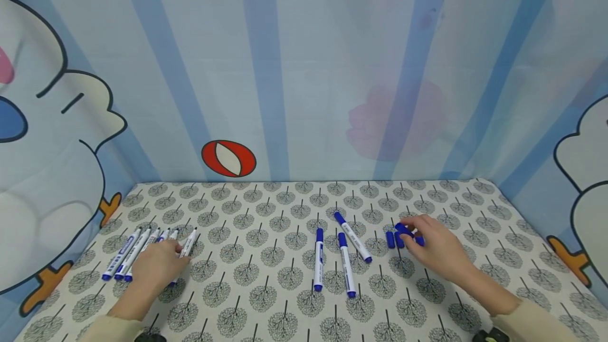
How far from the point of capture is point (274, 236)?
55.4 cm

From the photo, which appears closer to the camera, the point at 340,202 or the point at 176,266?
the point at 176,266

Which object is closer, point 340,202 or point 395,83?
point 395,83

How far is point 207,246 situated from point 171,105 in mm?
347

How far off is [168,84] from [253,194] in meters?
0.336

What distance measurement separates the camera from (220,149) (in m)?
0.626

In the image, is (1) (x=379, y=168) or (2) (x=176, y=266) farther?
(1) (x=379, y=168)

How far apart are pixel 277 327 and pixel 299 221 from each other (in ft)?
0.779

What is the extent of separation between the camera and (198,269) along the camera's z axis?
0.491 m

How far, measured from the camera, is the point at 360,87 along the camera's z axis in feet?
1.655

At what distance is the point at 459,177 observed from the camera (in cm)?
69.1

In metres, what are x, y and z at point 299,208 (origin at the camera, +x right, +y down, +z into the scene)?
(-0.015, 0.104, 0.616)

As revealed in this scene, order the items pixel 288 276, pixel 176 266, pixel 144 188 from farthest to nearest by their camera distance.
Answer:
pixel 144 188, pixel 288 276, pixel 176 266

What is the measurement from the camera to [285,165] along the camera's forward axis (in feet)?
2.165

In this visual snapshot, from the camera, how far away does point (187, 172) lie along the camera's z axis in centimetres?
67.8

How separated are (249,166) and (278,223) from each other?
0.631 feet

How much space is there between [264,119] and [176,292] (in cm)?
41.8

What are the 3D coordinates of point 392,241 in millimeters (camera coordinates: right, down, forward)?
(191, 169, 536)

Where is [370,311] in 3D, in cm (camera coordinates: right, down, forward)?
(11.6, 27.2, 43.2)

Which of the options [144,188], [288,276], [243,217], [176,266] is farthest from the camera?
[144,188]

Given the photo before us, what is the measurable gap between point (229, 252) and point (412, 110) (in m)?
0.524

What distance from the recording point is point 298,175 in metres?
0.689

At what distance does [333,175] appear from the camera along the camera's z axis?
26.87 inches
